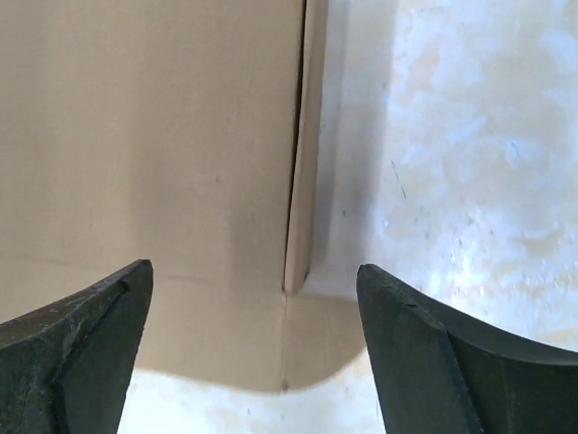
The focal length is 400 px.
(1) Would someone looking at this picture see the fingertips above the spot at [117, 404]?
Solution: Yes.
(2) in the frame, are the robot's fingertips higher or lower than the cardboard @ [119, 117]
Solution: Lower.
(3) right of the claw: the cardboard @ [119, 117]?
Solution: No.
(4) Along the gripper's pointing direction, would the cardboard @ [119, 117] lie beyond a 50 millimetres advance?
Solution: Yes.
